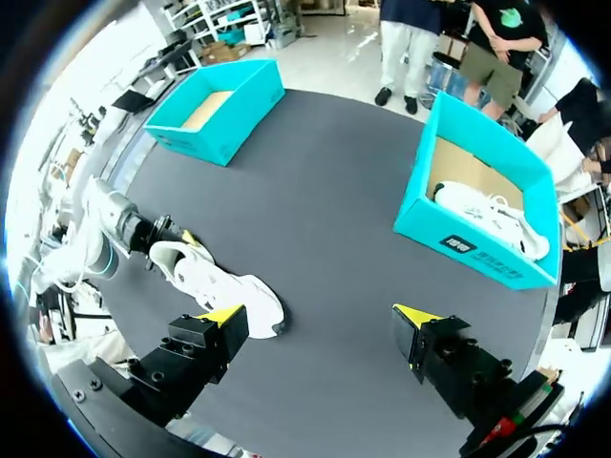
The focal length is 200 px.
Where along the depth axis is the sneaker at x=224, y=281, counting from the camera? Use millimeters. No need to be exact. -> approx. 295 millimeters
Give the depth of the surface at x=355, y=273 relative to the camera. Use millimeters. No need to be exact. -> approx. 352 millimeters
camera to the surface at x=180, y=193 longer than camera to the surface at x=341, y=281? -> yep
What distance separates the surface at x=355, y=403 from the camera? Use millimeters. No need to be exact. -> approx. 285 millimeters
